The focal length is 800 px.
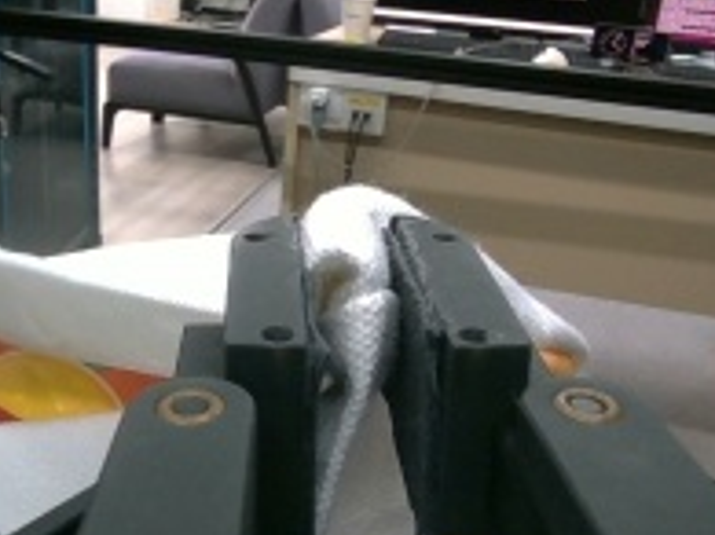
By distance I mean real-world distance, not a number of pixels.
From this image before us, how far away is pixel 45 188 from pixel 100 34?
0.850m

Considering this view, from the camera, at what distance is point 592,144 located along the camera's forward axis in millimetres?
1520

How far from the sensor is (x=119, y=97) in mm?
3358

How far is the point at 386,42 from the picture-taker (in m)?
1.634

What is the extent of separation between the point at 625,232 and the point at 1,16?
3.864ft

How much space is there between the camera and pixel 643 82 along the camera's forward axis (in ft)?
3.688

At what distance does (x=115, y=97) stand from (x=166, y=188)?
57.1cm

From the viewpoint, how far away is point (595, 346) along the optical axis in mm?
2201

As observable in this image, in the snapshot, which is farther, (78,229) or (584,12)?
(78,229)

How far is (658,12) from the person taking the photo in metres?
1.794

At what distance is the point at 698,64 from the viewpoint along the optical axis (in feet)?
5.818

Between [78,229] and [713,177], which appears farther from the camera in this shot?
[78,229]

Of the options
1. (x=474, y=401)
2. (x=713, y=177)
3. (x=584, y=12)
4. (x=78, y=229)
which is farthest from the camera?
(x=78, y=229)

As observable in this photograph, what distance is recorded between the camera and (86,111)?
81.65 inches

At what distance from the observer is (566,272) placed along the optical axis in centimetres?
162.3

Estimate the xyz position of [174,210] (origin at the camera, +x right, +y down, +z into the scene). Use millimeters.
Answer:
(-673, -207, 2867)

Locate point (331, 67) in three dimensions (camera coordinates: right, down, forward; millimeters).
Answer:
(-40, -295, 1174)

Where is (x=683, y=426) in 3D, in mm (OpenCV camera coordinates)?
(740, 365, 1877)

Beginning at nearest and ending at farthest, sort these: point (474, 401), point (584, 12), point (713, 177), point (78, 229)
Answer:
point (474, 401), point (713, 177), point (584, 12), point (78, 229)

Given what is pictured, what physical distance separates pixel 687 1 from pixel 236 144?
242.1 centimetres

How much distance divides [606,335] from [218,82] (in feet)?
6.373

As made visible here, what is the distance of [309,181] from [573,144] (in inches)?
20.24
